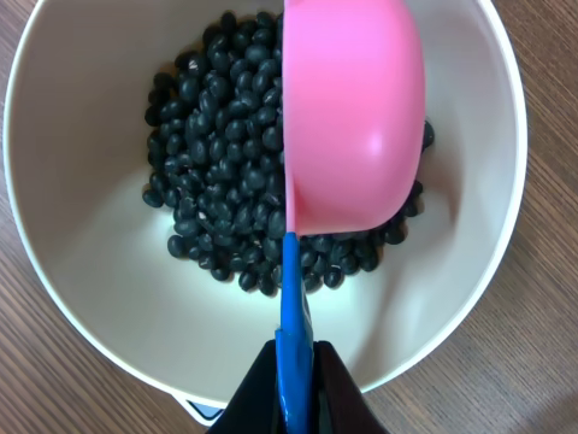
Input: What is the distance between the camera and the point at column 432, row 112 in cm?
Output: approximately 15.2 cm
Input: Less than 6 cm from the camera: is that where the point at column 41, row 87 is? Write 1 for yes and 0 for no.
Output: 0
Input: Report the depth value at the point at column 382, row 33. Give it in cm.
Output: approximately 9.9 cm
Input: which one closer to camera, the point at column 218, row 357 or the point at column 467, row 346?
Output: the point at column 218, row 357
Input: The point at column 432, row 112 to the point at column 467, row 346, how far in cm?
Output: approximately 13.8 cm
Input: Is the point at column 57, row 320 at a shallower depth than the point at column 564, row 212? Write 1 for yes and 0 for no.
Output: 0
